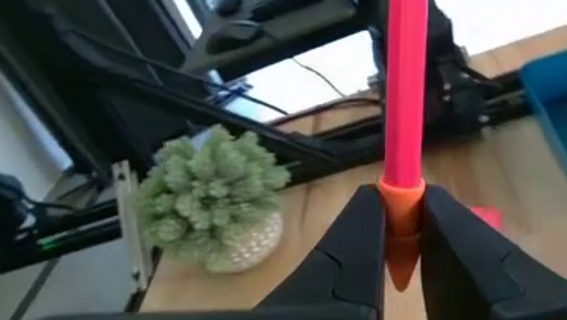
<question>How far does the camera sit from point (537, 190)?
[A] 449 millimeters
[B] 256 millimeters</question>
<answer>A</answer>
<question>What depth would a depth sensor at the camera report for point (543, 11)?
[A] 972 millimeters
[B] 3657 millimeters
[C] 1512 millimeters
[D] 2351 millimeters</question>
<answer>D</answer>
<question>depth from camera for point (9, 80)
[A] 2969 millimeters
[B] 5200 millimeters</question>
<answer>A</answer>
<question>farther from camera: point (165, 132) or point (424, 248)?
[A] point (424, 248)
[B] point (165, 132)</question>
<answer>B</answer>
<question>How far back from the lens is point (401, 160)?
[A] 151 millimeters
[B] 63 millimeters
[C] 97 millimeters</question>
<answer>C</answer>
<question>In this picture, how far from the camera is point (477, 239)?
[A] 49 millimeters
[B] 188 millimeters
[C] 120 millimeters
[D] 77 millimeters</question>
<answer>D</answer>
